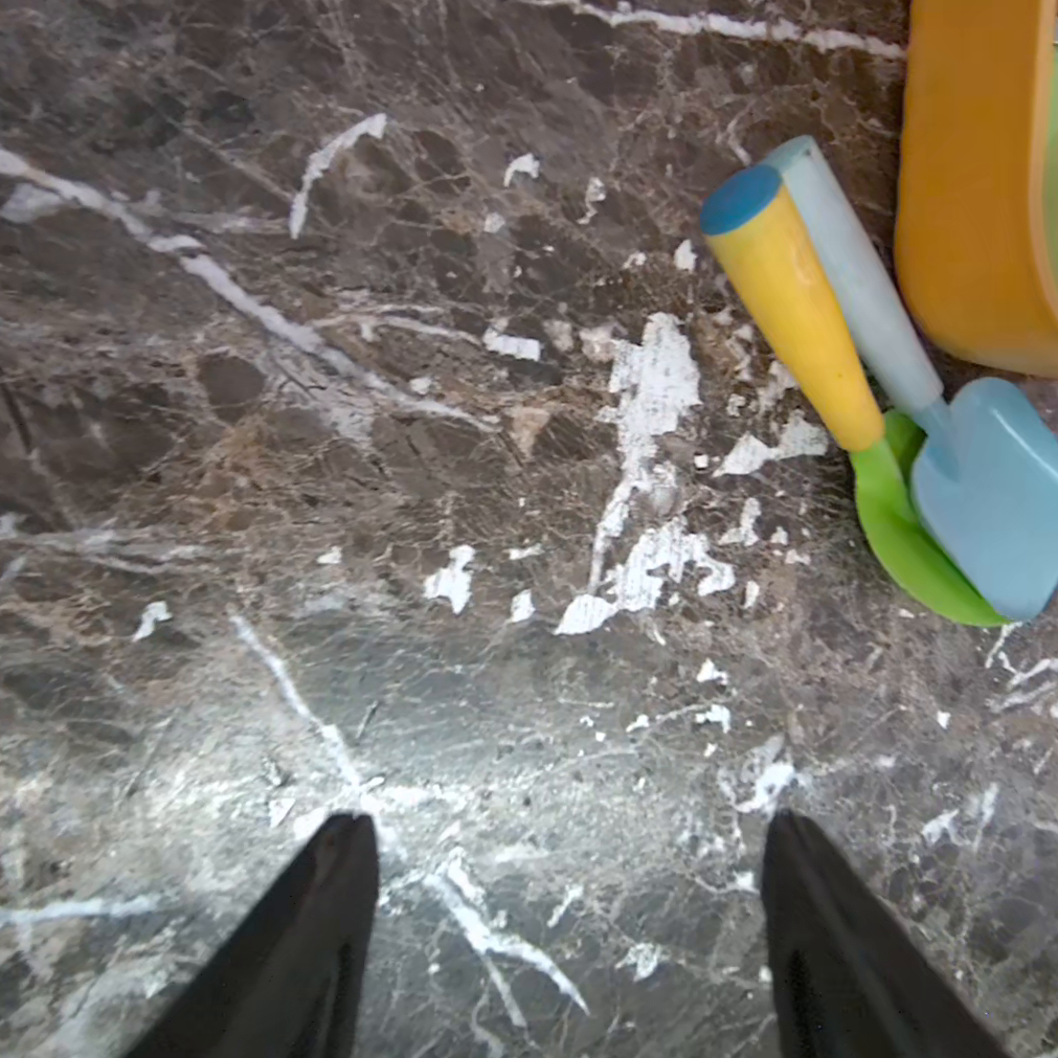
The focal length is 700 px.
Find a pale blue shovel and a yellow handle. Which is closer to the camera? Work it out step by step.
Pale blue shovel: pixel (992, 471), depth ≈ 27.7 cm
Yellow handle: pixel (769, 257), depth ≈ 19.6 cm
Comparison: 19.6 < 27.7
Closer: yellow handle
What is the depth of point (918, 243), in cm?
25.0
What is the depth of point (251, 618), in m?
0.19
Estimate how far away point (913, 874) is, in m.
0.29
